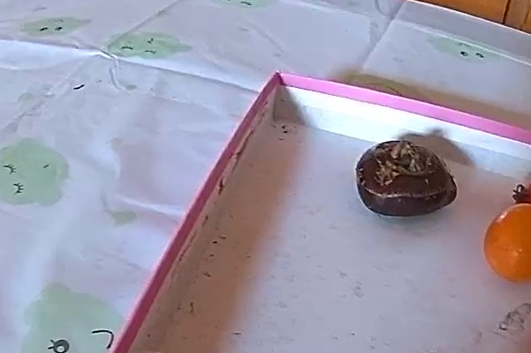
Assess: is the dark brown fruit at (405, 179) too wide for a finger spread of 6 centimeters? Write 1 for yes and 0 for no.
0
Horizontal direction for moving the dark brown fruit at (405, 179) to the tray at (195, 220)? (left/right)
Left
